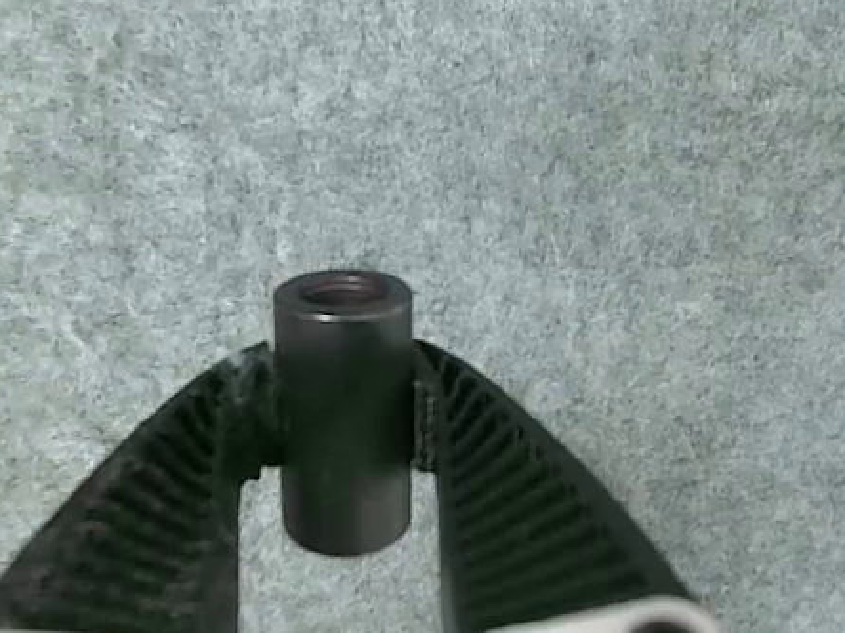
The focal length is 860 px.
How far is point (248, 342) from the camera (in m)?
0.21
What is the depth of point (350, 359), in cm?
12.2
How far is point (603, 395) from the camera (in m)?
0.23
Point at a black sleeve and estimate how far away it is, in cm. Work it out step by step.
Pixel: (342, 414)
Edges: (344, 269), (344, 555)
Apparent size = 555 − 269 = 286 px
Real size ≈ 4.4 cm
Distance = focal length × real size / apparent size = 860 × 4.4 / 286 = 13.2 cm
